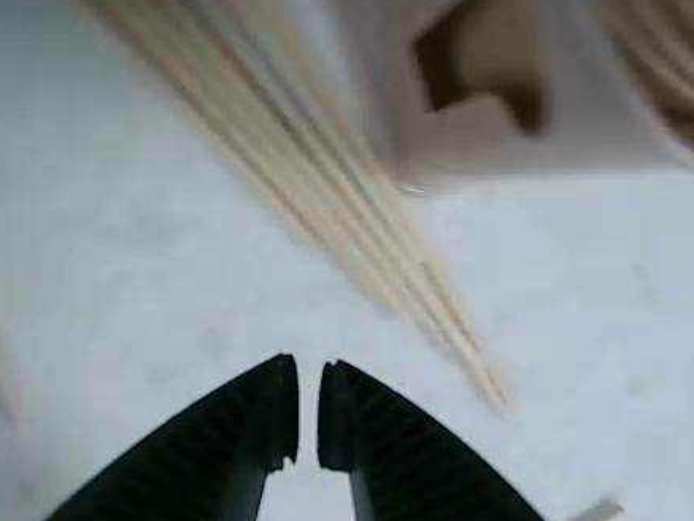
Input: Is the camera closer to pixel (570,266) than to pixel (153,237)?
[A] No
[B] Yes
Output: A
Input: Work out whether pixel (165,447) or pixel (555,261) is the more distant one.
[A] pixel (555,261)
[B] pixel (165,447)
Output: A
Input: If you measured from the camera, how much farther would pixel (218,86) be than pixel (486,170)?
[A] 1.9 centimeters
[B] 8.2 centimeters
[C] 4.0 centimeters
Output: C
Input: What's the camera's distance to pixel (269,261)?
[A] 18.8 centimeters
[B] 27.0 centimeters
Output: B
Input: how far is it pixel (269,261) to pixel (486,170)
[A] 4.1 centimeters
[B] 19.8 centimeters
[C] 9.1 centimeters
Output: C
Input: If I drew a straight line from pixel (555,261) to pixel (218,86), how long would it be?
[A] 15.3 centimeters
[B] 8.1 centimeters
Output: A
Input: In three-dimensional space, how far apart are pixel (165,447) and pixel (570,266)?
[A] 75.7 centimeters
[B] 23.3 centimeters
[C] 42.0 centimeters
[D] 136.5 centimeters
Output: B
